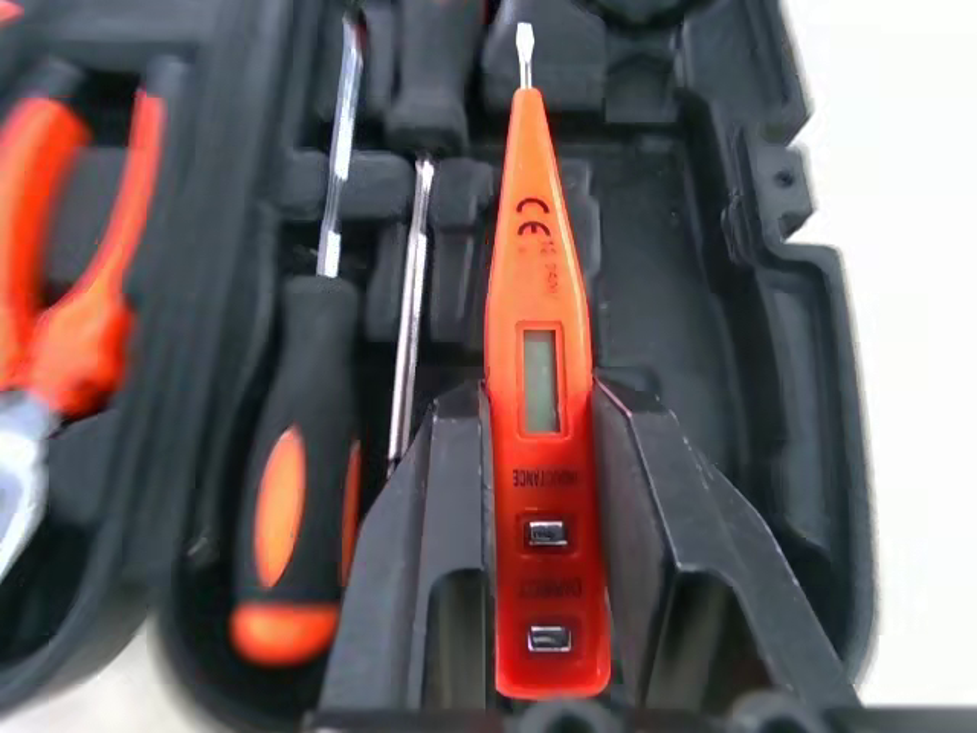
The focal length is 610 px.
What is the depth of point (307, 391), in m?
0.131
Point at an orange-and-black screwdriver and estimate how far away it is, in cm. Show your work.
Location: (551, 587)
Endpoints: (486, 362), (592, 358)
Size in pixels = √((592 − 486)² + (362 − 358)²) = 106 px
Physical size ≈ 1.6 cm
Depth = focal length × physical size / size in pixels = 610 × 1.6 / 106 = 9.2 cm
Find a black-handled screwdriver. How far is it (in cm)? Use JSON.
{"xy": [296, 533], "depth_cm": 11.9}
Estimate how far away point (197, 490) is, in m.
0.122
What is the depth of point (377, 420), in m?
0.141
